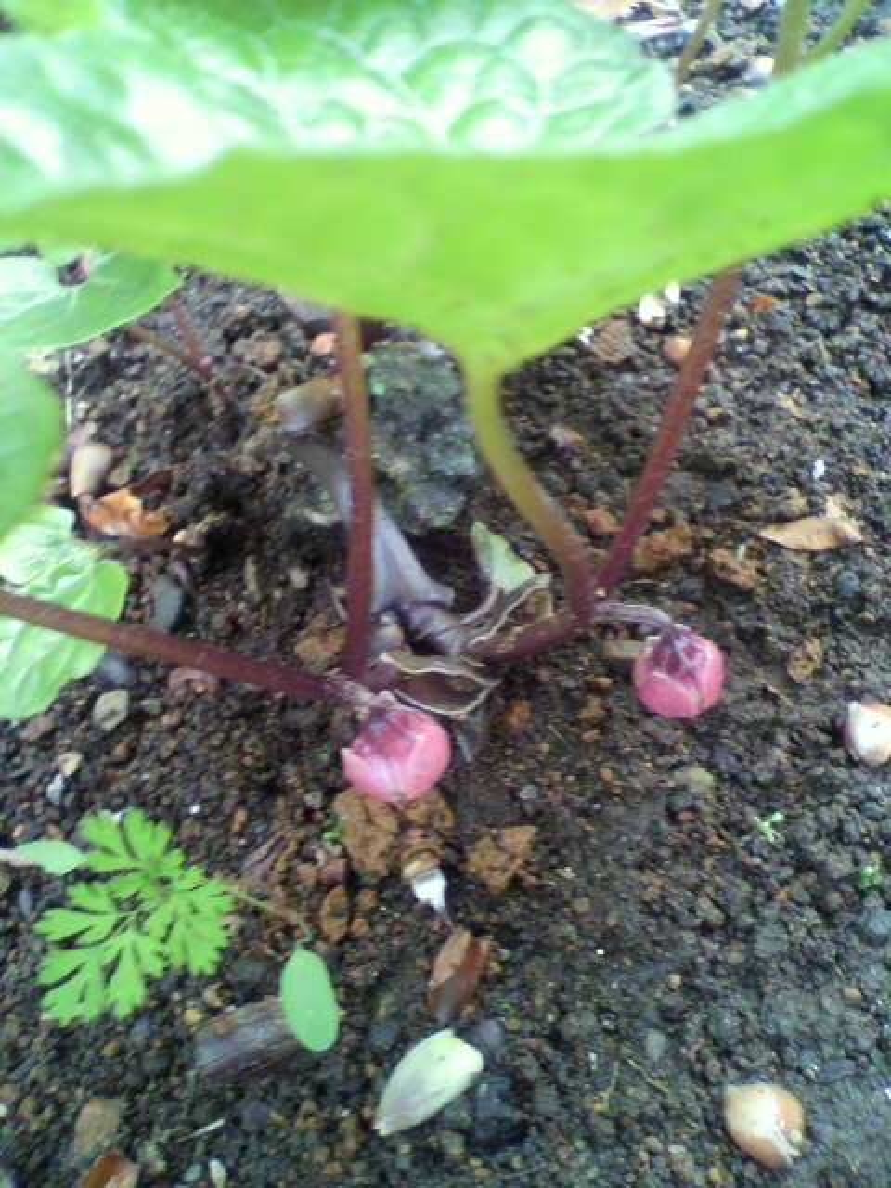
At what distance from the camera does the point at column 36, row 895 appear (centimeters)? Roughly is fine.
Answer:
Somewhere near 29 cm.
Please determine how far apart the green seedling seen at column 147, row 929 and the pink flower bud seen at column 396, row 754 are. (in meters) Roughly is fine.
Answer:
It's about 0.04 m.
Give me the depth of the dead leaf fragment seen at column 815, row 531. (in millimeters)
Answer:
The dead leaf fragment seen at column 815, row 531 sits about 306 mm away.
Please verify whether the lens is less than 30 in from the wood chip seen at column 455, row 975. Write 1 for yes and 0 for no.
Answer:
1
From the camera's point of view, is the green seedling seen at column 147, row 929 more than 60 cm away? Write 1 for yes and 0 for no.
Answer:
0
